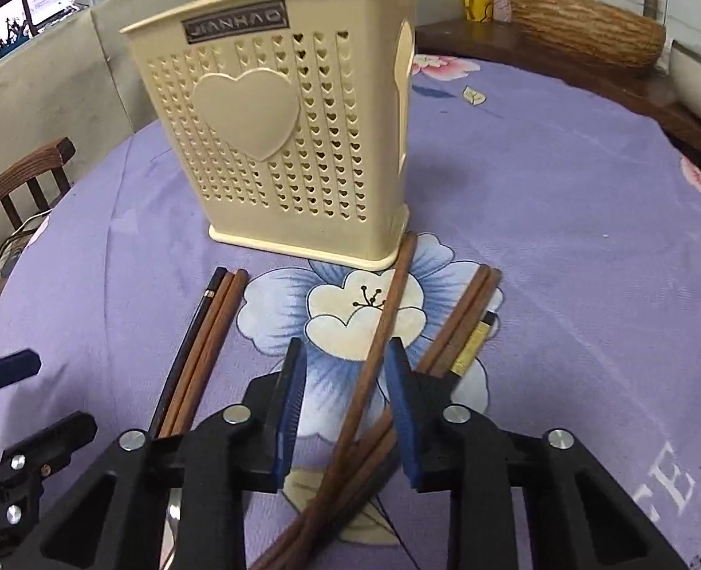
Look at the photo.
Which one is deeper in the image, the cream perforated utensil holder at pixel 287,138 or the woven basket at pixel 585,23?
The woven basket
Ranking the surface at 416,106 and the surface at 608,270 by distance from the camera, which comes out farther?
The surface at 416,106
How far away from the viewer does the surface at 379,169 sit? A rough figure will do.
15 cm
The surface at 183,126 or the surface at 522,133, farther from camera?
The surface at 522,133
